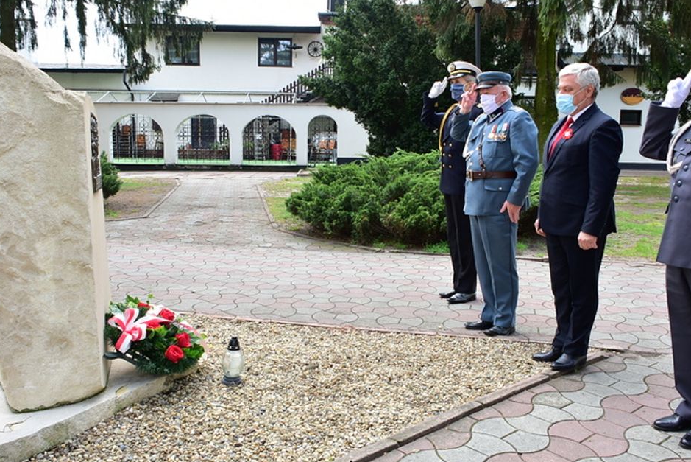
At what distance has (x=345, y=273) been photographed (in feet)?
23.7

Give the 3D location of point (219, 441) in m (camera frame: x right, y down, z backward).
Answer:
(-0.61, 1.02, -3.10)

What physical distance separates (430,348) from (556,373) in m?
0.88

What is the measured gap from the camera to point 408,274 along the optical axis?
7229 millimetres

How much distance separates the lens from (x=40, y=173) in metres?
3.02

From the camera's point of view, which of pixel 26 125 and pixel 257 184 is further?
pixel 257 184

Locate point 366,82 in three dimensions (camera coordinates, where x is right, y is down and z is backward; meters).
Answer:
(0.61, -4.39, -19.02)

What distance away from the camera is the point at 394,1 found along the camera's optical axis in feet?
60.4

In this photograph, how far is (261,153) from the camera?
30.4m

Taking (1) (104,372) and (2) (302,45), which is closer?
(1) (104,372)

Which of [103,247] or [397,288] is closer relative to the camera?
[103,247]

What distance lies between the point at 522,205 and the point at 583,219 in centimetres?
79

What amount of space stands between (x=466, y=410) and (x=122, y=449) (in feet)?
5.79

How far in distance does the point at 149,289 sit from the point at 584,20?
15281 mm

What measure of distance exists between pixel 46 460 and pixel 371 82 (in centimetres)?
1705

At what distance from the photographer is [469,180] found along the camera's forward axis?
16.3 feet

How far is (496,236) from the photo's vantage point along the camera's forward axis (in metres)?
4.81

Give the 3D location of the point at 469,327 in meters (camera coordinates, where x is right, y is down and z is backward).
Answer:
(0.97, 0.76, -5.04)

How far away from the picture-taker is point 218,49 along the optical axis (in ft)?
109

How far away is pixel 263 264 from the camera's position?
7.75 metres

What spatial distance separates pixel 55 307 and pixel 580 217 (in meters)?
3.03

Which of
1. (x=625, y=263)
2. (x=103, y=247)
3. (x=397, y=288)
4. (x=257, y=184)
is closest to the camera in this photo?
(x=103, y=247)

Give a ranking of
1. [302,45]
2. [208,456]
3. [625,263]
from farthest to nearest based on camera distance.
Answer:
1. [302,45]
2. [625,263]
3. [208,456]
